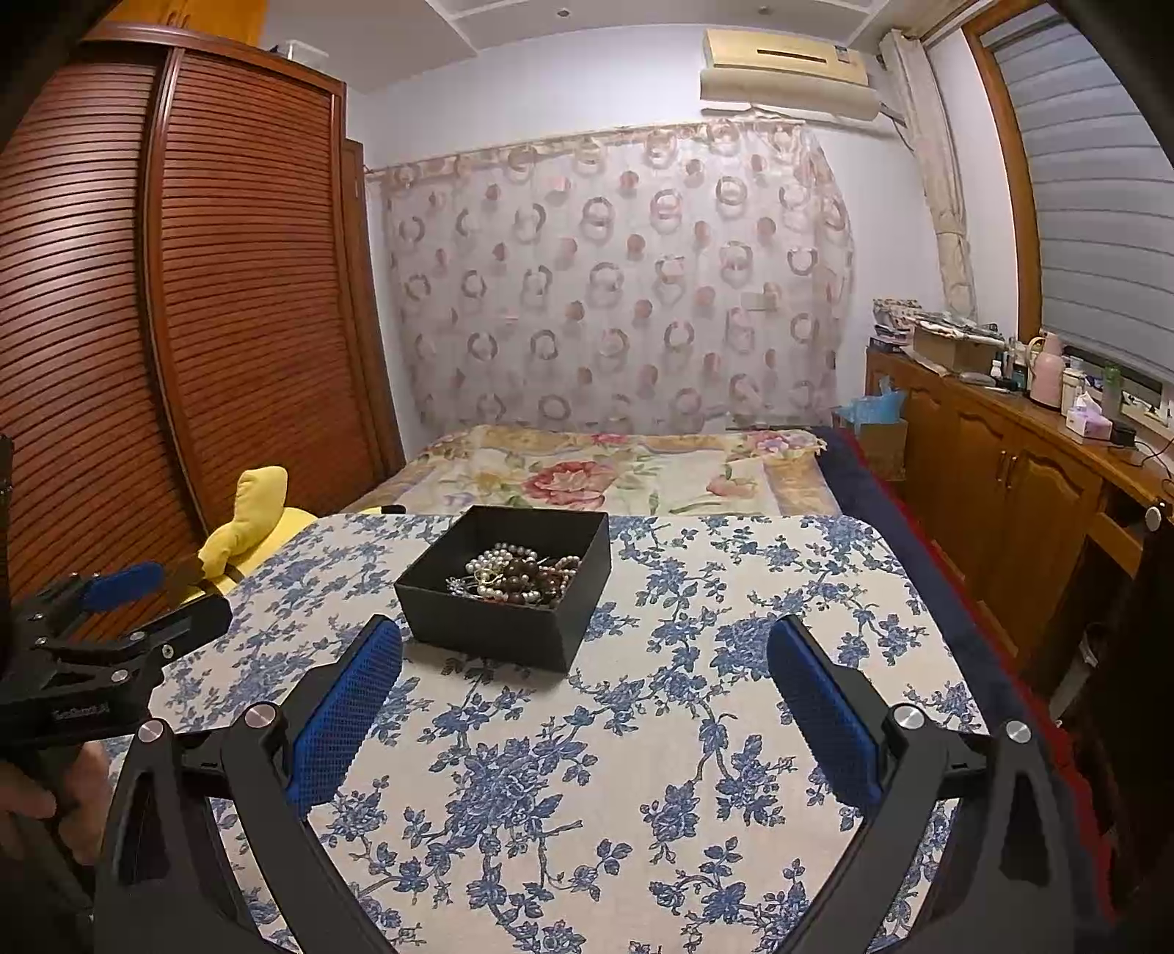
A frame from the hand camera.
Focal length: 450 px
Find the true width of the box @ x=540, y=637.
14.5cm
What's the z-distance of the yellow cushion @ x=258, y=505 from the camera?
62.0cm
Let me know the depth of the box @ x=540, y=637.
27.5cm
